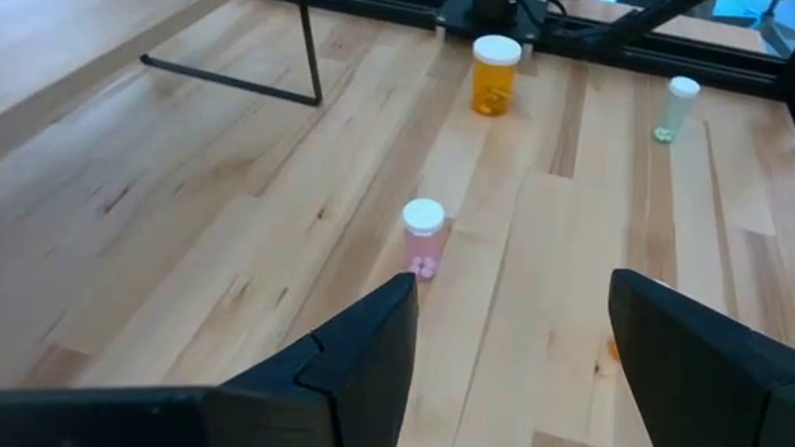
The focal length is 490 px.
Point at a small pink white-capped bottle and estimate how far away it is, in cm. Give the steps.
Location: (422, 213)
Endpoints: (405, 240), (443, 240)
Apparent size = 443 − 405 = 38 px
True size ≈ 2.5 cm
Depth = focal length × true size / apparent size = 490 × 2.5 / 38 = 32.2 cm
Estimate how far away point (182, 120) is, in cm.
44.6
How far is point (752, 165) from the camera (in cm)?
47.4
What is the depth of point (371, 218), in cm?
38.6
